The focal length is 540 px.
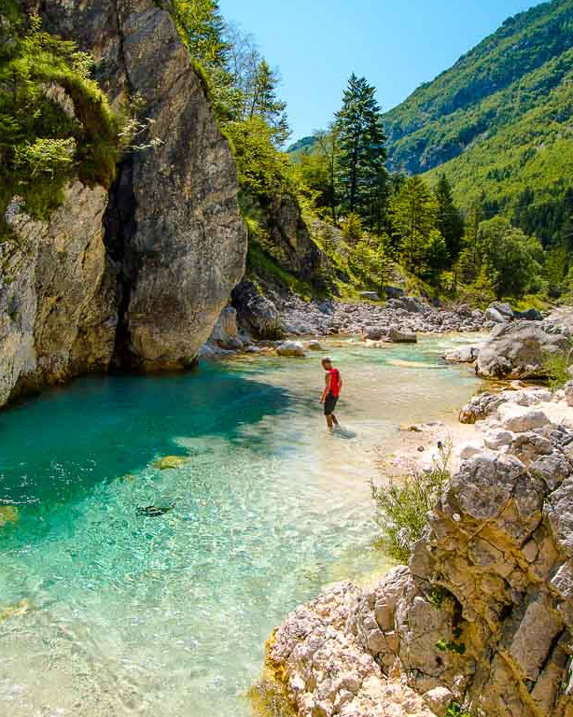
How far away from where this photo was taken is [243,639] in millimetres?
7293

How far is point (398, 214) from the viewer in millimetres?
64722

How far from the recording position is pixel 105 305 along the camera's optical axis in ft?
70.1

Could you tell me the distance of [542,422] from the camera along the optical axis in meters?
9.72

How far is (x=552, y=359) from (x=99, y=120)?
18.4 metres

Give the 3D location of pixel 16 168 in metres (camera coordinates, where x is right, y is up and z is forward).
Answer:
(-7.33, 5.21, 14.24)

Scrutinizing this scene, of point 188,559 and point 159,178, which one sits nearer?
point 188,559

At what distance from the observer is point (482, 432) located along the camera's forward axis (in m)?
12.5

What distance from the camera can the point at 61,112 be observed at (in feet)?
52.5

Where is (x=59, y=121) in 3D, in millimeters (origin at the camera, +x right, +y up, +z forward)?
(-6891, 7238, 15789)

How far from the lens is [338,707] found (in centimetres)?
557

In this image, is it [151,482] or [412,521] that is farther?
[151,482]

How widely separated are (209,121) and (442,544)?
21914 millimetres

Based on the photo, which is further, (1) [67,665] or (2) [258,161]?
(2) [258,161]

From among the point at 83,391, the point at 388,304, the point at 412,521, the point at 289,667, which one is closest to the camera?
the point at 289,667

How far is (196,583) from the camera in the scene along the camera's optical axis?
335 inches

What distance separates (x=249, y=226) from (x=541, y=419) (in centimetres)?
3272

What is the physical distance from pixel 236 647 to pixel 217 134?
2111 cm

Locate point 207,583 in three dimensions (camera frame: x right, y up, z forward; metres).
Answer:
(-1.20, -3.37, 8.52)

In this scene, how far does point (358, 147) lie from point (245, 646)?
6684 cm

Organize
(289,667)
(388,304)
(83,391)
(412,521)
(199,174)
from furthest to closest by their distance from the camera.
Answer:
(388,304), (199,174), (83,391), (412,521), (289,667)

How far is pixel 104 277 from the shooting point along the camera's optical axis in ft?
69.1

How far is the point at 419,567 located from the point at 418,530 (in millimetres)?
2913
